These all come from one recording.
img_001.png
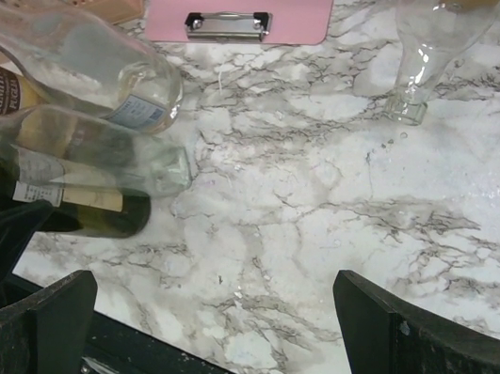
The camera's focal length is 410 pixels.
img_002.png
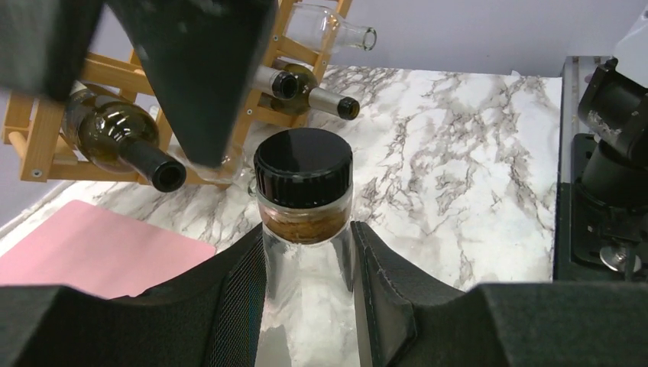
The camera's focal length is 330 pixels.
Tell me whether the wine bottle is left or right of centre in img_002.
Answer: Left.
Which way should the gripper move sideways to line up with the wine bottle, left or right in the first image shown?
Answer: Left.
